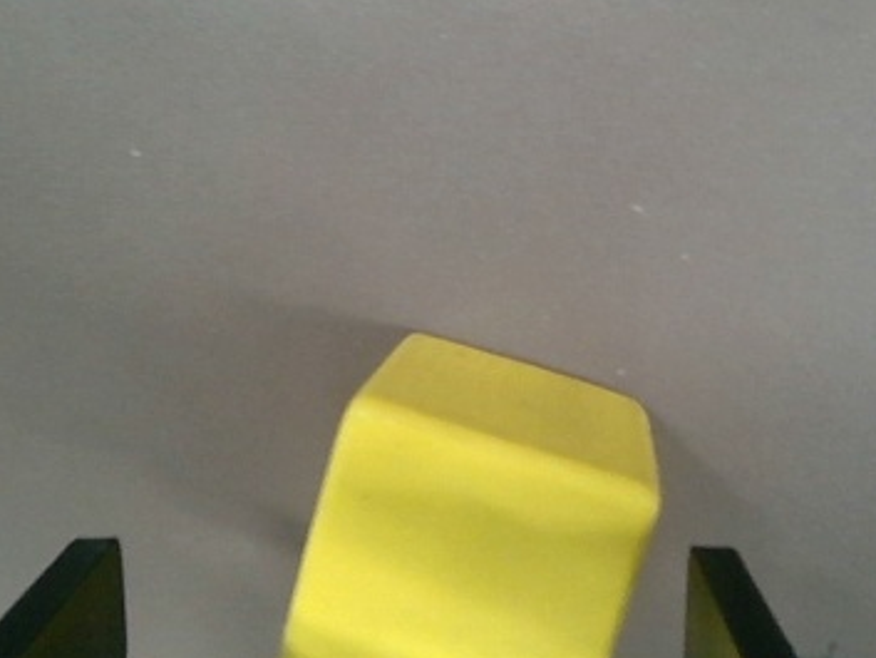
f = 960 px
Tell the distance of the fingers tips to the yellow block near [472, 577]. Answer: 2.6 centimetres.
